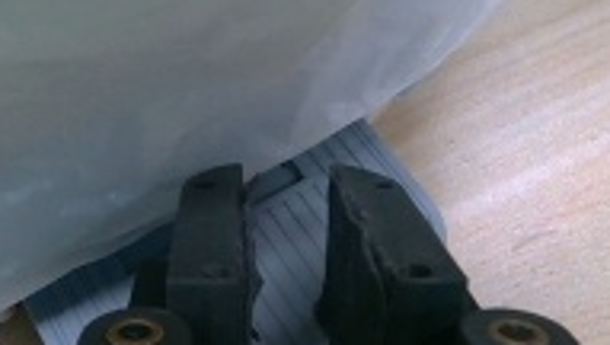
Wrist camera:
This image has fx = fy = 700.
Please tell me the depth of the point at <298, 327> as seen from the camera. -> 4.0 in
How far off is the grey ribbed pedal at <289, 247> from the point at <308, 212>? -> 0.3 in
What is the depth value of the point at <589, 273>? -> 5.2 in
